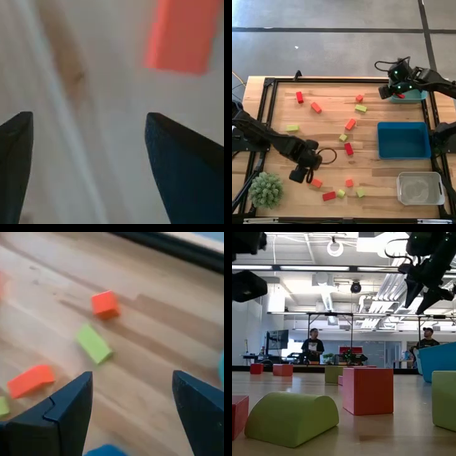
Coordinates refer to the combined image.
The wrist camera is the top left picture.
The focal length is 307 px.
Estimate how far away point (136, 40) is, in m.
0.175
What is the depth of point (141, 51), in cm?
17.6
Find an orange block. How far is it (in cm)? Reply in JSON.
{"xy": [188, 13], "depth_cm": 15.9}
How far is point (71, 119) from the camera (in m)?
0.181
